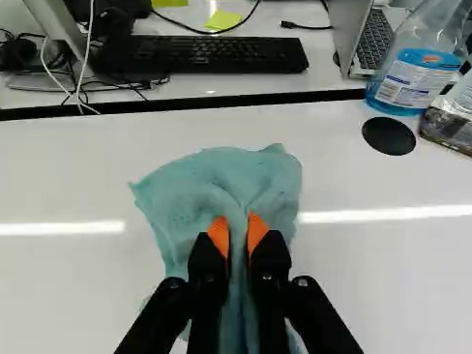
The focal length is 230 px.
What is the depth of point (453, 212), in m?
0.334
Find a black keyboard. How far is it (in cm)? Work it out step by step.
Pixel: (127, 54)
Edges: (97, 54), (304, 53)
Size in the image = √((304 - 97)² + (54 - 53)²) = 207 px
True size ≈ 42.9 cm
Distance from the camera = focal length × true size / size in the image = 230 × 42.9 / 207 = 47.7 cm
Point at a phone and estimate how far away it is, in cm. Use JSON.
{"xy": [464, 136], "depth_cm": 39.1}
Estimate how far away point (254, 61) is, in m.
0.473
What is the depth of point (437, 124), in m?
0.405
